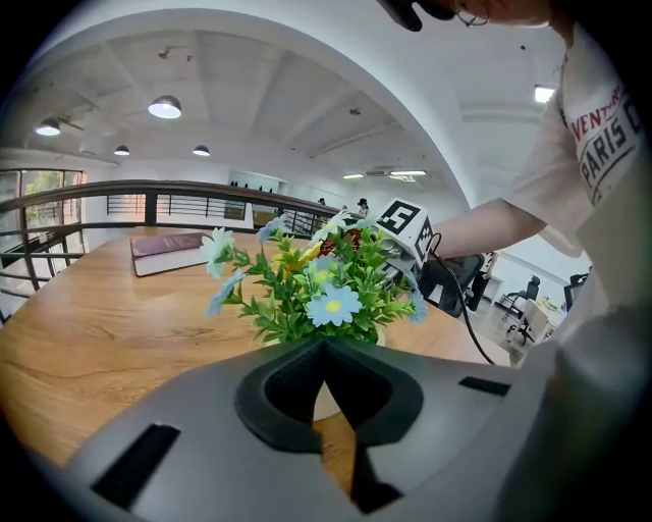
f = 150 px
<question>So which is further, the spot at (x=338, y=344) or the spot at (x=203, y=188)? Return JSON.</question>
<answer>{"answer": "spot at (x=203, y=188)"}</answer>
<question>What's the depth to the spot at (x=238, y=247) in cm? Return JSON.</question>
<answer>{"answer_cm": 51.1}</answer>
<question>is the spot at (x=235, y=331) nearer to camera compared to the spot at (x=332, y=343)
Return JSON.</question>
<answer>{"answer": false}</answer>
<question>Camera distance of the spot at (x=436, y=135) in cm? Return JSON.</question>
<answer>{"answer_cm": 128.6}</answer>
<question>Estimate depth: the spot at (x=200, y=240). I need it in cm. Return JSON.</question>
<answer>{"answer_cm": 35.3}</answer>
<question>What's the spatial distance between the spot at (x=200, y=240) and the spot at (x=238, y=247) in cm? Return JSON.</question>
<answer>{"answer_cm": 16.2}</answer>
